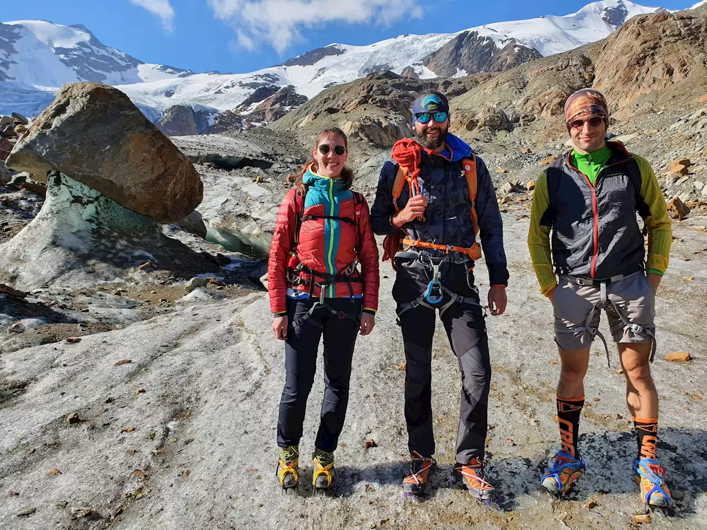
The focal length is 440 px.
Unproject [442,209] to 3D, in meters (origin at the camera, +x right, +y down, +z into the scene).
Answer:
(0.61, -0.38, 3.02)

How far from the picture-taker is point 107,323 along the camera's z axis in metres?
7.32

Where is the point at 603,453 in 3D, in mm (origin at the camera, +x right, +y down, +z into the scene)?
(1860, 1400, 3266)

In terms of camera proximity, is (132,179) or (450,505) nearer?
(450,505)

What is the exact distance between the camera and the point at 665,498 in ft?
8.71

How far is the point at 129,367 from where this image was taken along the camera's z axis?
17.3 ft

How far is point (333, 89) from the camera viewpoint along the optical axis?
167 feet

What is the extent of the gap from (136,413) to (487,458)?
332cm

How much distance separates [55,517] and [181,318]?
14.4 feet

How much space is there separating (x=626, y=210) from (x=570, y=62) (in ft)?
113

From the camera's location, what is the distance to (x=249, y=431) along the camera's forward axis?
12.9ft

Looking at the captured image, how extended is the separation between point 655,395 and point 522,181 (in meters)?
16.1

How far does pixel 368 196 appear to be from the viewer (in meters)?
16.5

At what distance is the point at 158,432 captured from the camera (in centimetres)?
401

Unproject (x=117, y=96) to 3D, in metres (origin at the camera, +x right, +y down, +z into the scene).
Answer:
(-5.60, -4.01, 10.45)

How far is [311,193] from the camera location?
310 cm

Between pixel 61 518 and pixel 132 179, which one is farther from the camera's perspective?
pixel 132 179

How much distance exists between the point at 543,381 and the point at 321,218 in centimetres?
297

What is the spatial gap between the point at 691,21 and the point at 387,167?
3012cm

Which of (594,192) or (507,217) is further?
(507,217)

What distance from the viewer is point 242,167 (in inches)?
1060

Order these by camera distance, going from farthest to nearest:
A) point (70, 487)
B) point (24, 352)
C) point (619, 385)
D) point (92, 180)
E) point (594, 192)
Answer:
1. point (92, 180)
2. point (24, 352)
3. point (619, 385)
4. point (70, 487)
5. point (594, 192)

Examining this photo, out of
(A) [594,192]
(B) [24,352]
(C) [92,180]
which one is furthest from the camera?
(C) [92,180]
